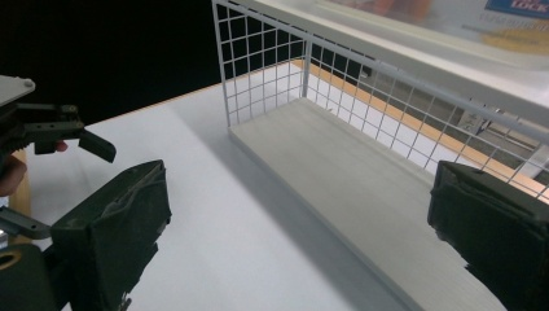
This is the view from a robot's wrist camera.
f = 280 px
The point at (405, 188) nearer to the lens than the container seen at (453, 16)?
No.
Length of the straight line joining the point at (250, 209) and the point at (285, 211)? Give it in cm. Use a full sentence.
distance from the point at (250, 209) to the point at (285, 211) is roughly 4.1 centimetres
Out of the point at (43, 113) and the point at (22, 40), which is closer in? Use a full sentence.
The point at (43, 113) and the point at (22, 40) differ in depth, and the closer of them is the point at (43, 113).
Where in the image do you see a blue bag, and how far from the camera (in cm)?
I can't find the blue bag in this picture.
